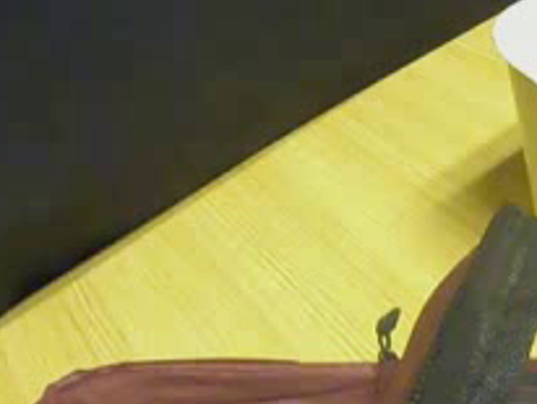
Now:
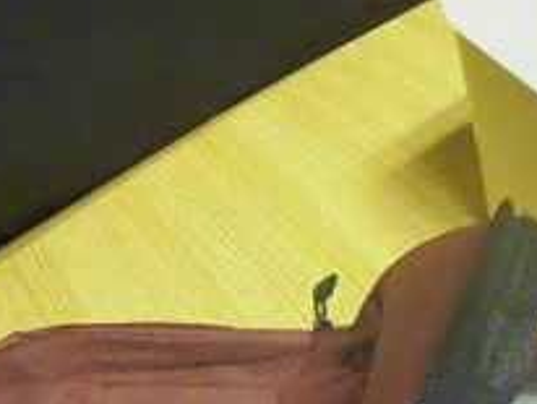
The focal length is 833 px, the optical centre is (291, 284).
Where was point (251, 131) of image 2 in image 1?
[298, 163]
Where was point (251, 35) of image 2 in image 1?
[297, 66]
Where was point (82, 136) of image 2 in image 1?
[130, 170]
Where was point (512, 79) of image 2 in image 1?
out of view
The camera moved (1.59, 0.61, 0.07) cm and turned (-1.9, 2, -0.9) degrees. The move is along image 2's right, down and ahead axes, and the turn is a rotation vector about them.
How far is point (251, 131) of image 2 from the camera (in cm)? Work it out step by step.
Match in image 1: (298, 163)
Lens distortion: too large to triangulate
Depth ≈ 65.8 cm
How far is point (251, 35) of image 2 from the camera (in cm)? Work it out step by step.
Match in image 1: (297, 66)
Lens distortion: too large to triangulate
Depth ≈ 60.1 cm
